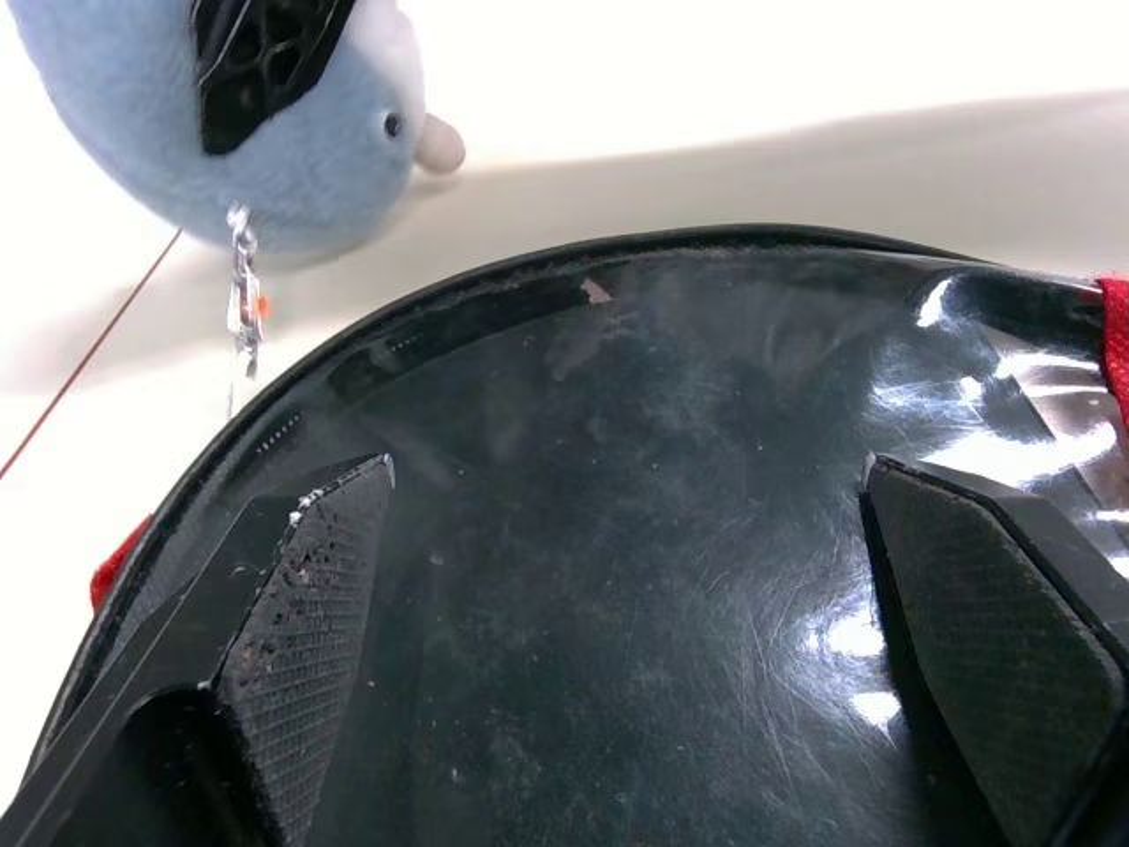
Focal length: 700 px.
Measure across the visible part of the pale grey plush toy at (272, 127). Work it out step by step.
Actual span ≈ 9.5 cm
Endpoints: (69, 127), (450, 127)
Span in pixels = 450 − 69 = 381 px
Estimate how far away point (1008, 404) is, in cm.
11.0
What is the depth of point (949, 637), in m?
0.08
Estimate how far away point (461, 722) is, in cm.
9.7
